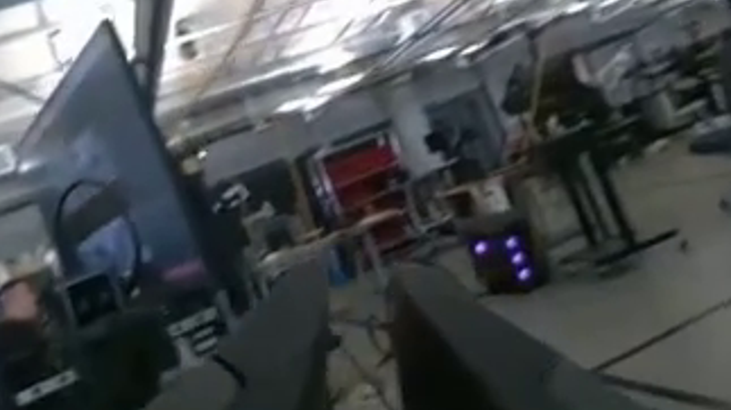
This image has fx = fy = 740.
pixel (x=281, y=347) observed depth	8 cm.
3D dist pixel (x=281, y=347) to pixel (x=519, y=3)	641 cm.
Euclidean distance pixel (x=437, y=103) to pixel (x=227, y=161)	178 cm.
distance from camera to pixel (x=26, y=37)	466 cm.
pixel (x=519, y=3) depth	613 cm.
